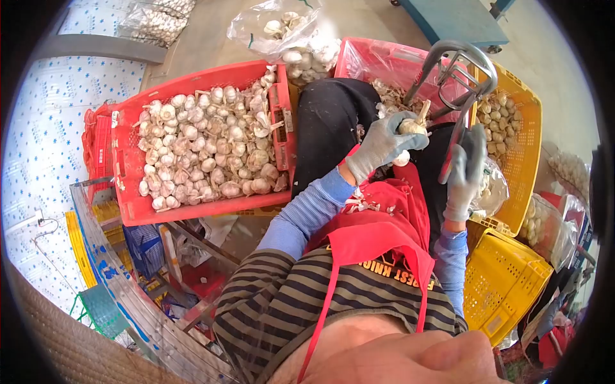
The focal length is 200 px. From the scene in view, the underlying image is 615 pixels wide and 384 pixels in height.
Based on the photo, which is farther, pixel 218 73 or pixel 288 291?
pixel 218 73

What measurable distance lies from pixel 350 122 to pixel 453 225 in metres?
0.32

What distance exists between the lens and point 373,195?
0.46m

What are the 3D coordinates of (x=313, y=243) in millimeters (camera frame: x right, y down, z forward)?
(15, 101, 405)

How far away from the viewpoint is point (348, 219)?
43.3 centimetres

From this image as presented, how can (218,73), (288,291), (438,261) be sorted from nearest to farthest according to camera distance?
(288,291) → (438,261) → (218,73)

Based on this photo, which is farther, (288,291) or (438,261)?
(438,261)

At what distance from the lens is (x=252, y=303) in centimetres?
19.2

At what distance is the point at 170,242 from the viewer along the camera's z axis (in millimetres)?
776

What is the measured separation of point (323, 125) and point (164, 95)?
0.55m

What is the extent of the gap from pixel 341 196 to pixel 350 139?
15.8 cm

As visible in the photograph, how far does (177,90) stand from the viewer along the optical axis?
1.587 feet

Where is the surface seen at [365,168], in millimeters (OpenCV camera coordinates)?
(104, -45, 329)

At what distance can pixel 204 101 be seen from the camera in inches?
21.73

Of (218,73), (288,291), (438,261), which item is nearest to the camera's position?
(288,291)

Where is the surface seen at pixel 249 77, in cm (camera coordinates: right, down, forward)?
(-18.6, -39.1, 55.2)

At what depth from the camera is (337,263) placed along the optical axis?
0.773 feet

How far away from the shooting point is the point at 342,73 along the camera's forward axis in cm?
53.1

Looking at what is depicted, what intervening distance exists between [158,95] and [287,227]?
0.62 m

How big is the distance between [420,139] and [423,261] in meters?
0.19

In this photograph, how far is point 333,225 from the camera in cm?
42.9

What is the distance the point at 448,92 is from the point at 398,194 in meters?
0.39
